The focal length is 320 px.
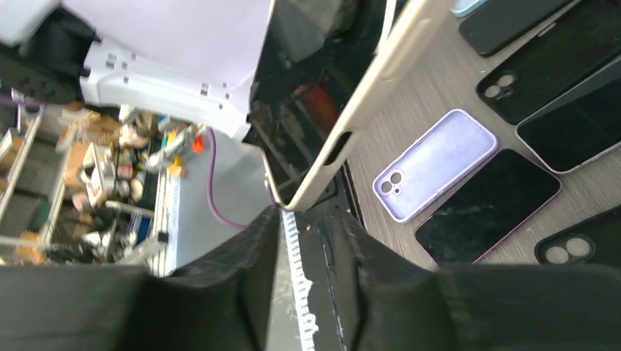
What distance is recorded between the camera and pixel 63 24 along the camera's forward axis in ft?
1.111

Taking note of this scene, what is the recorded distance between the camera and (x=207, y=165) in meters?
0.770

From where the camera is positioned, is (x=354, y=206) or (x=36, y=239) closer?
(x=354, y=206)

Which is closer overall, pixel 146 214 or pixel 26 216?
pixel 146 214

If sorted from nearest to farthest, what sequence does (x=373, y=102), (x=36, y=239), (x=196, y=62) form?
1. (x=373, y=102)
2. (x=196, y=62)
3. (x=36, y=239)

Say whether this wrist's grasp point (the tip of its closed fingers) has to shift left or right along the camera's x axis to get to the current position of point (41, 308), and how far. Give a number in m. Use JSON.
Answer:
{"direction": "left", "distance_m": 0.024}

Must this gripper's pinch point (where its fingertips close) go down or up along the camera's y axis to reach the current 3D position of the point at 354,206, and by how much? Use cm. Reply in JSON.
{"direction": "down", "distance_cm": 2.7}

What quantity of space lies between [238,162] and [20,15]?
1.444 feet

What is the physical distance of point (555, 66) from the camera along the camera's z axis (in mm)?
341

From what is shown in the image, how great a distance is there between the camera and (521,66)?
364 mm

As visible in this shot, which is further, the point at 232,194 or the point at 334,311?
the point at 232,194

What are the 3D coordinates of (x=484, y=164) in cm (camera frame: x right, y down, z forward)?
(19.7, -1.3, 36.0)

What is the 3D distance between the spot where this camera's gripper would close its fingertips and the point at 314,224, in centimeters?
34.6

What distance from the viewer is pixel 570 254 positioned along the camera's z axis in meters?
0.285

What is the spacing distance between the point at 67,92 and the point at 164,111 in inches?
3.85

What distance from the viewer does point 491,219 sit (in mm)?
332

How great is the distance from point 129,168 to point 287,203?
2835mm

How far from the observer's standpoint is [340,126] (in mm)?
100

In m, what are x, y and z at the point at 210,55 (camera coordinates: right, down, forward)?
(-0.229, -0.271, 0.709)

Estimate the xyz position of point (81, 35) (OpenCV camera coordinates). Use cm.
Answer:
(-25.7, -15.7, 34.9)

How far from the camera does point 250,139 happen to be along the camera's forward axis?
44.0 cm

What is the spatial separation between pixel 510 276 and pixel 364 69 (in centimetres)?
6.7

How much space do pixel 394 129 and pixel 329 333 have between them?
29.4 cm

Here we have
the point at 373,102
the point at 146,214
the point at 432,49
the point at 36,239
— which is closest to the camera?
the point at 373,102

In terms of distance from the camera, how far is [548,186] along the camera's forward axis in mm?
309

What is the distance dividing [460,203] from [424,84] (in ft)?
0.609

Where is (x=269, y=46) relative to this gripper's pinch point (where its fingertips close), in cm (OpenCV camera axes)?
(-1.7, -7.9, 0.0)
